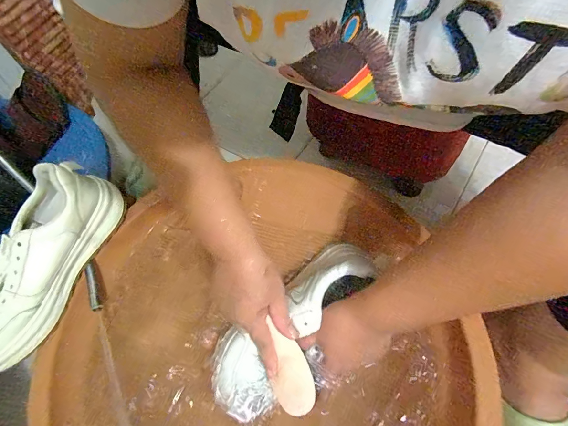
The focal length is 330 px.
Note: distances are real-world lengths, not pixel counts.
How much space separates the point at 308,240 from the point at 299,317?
0.433 ft

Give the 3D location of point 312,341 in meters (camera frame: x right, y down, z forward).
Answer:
(0.029, 0.138, 0.359)

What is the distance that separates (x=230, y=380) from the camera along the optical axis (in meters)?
0.376

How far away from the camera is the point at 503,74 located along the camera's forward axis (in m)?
0.167

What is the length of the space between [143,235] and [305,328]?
0.272 m

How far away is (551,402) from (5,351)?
1.998 feet

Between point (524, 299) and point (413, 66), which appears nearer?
point (413, 66)

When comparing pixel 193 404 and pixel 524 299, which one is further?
pixel 193 404

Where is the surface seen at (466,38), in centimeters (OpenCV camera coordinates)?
(8.3, -8.1, 16.0)

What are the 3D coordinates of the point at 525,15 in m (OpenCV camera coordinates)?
(0.097, -0.081, 0.143)

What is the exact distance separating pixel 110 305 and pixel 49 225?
0.494 ft

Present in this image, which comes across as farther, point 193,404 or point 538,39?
point 193,404

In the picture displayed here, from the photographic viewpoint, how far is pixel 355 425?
0.353 metres

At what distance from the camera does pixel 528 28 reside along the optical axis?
0.147 meters

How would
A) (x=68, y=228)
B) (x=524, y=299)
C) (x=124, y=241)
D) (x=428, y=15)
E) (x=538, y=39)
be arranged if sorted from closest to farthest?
(x=538, y=39)
(x=428, y=15)
(x=524, y=299)
(x=68, y=228)
(x=124, y=241)

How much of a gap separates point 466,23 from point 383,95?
2.27 inches

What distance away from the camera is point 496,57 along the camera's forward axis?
0.160 metres

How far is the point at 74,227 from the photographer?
1.168 ft

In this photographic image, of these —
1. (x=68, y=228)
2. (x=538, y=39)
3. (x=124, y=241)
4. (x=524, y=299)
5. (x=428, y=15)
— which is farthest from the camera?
(x=124, y=241)

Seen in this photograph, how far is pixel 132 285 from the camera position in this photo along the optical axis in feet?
1.489

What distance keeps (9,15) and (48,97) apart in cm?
15.9

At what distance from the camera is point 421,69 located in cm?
18.4

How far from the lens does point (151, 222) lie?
477 mm
